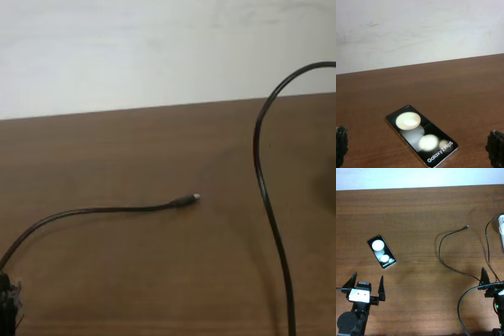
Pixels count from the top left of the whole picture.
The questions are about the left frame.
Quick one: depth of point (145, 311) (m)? 0.312
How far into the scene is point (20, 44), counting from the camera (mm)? 608
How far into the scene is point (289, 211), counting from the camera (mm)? 378
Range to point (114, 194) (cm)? 45.1
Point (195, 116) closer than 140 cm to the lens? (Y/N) Y
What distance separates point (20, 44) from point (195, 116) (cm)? 27.4
